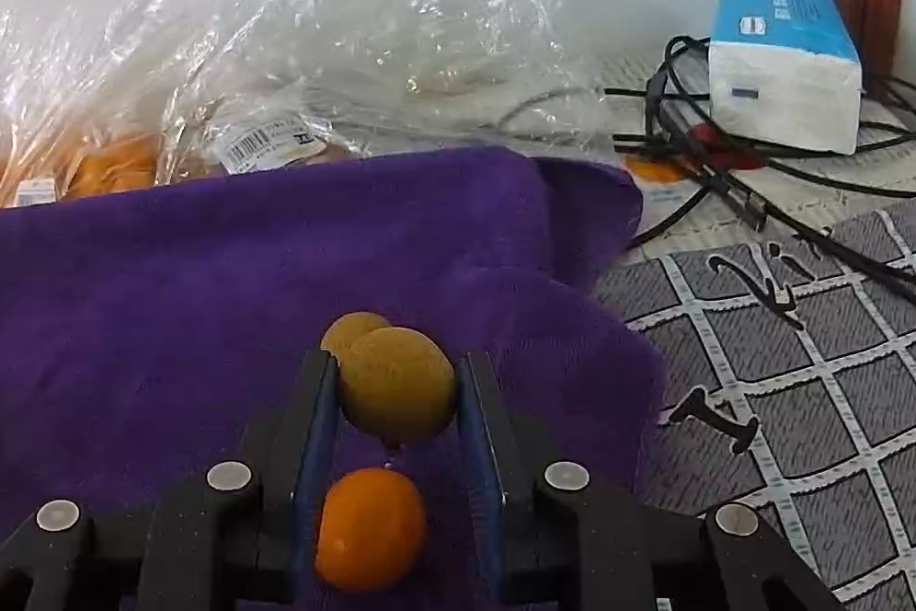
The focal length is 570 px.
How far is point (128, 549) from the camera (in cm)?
6.2
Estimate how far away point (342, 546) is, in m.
0.129
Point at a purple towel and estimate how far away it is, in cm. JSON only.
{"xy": [122, 335], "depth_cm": 24.2}
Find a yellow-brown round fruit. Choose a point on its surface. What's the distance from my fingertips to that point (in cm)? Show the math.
Where the fingertips would meet: at (401, 381), depth ≈ 12.9 cm
Yellow-brown round fruit: at (398, 388), depth ≈ 10.3 cm
Forward = object depth − fingertip depth = 10.3 − 12.9 = -2.6 cm
Right of the fingertips ≈ -0.1 cm
Down from the fingertips ≈ -0.6 cm
Distance = √(forward² + right² + down²) = √((-2.6)² + (-0.1)² + (-0.6)²) = 2.7 cm
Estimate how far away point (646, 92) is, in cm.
31.7
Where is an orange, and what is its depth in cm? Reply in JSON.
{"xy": [373, 522], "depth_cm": 13.1}
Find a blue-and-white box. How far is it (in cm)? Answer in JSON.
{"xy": [782, 56], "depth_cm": 23.0}
